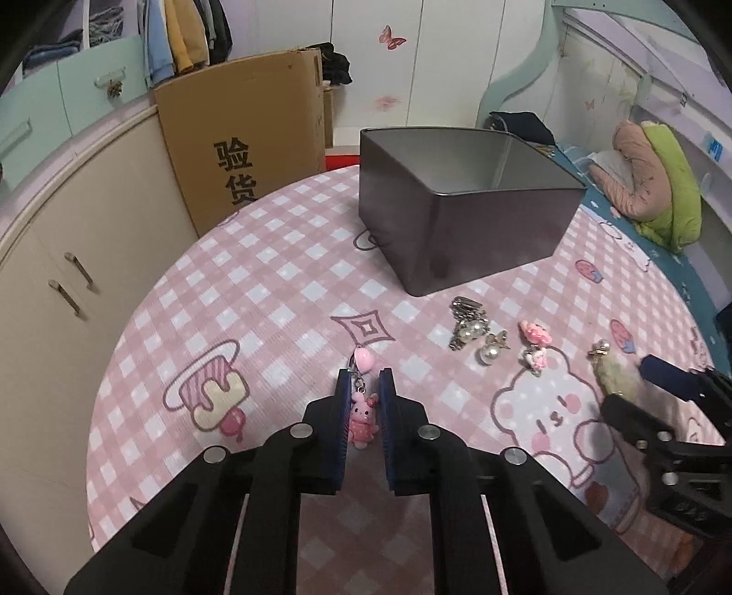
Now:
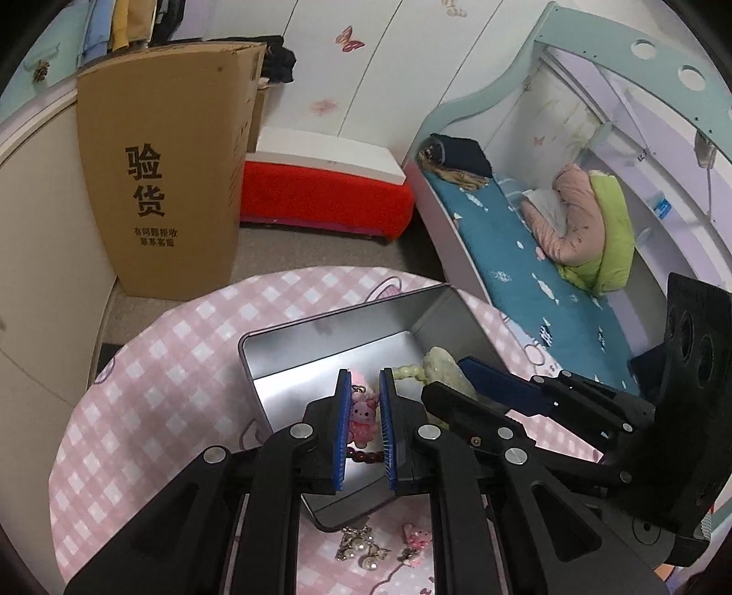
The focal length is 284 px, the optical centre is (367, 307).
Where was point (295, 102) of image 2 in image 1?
[359, 101]
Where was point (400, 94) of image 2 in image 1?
[452, 80]
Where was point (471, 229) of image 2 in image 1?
hidden
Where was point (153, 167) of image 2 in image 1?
[242, 157]
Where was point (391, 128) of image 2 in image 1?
[453, 113]
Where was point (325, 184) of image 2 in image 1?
hidden
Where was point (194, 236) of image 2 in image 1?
hidden
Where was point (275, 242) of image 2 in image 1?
hidden
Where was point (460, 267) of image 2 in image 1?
hidden
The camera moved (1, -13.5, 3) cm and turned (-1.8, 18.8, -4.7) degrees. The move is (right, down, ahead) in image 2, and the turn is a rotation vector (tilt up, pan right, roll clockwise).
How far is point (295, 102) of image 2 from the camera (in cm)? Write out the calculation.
Same point in image 1: (359, 101)
Lens distortion: too large to triangulate
Estimated depth ≈ 100.0 cm
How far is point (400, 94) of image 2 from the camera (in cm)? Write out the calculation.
Same point in image 1: (452, 80)
Lens distortion: too large to triangulate
Estimated depth ≈ 104.6 cm
